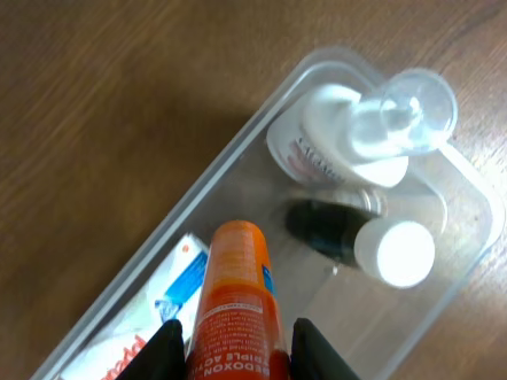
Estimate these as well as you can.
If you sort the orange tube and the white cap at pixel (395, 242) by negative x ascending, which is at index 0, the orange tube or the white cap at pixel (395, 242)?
the white cap
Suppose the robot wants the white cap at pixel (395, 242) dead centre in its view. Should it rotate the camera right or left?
right
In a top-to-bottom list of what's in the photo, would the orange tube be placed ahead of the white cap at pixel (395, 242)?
no
